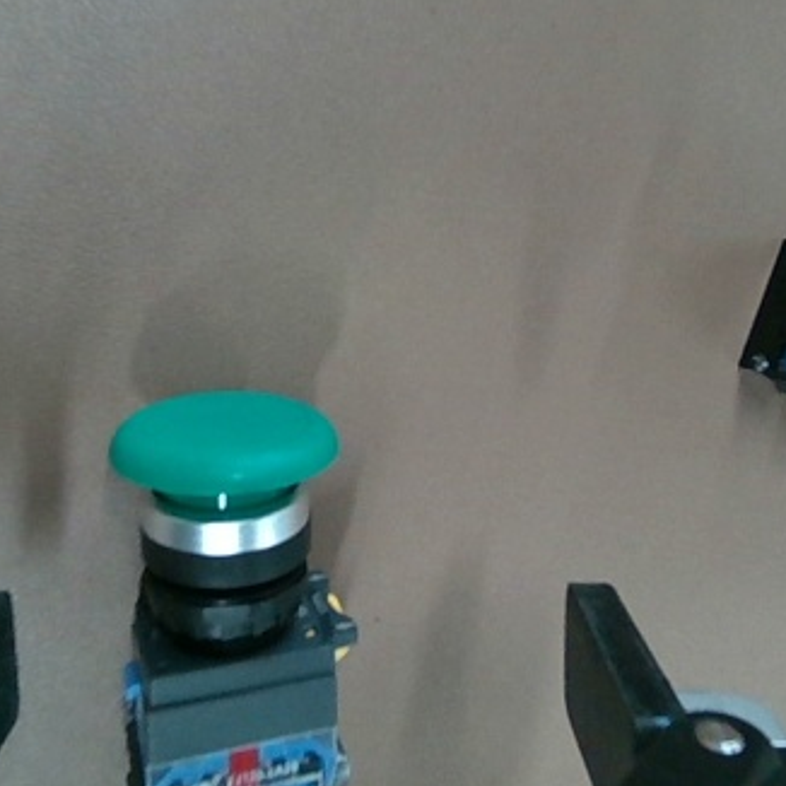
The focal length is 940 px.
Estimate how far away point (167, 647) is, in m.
0.158
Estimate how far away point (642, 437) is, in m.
0.208
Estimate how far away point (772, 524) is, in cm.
22.1
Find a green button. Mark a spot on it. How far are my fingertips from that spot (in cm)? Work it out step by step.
Where the fingertips would meet: at (296, 609), depth ~ 16.4 cm
Green button: at (215, 444), depth ~ 15.1 cm
Forward = object depth - fingertip depth = 15.1 - 16.4 = -1.3 cm
Right of the fingertips ~ -1.2 cm
Down from the fingertips ~ -3.2 cm
Distance = sqrt(forward**2 + right**2 + down**2) = sqrt((-1.3)**2 + (-1.2)**2 + (-3.2)**2) = 3.7 cm
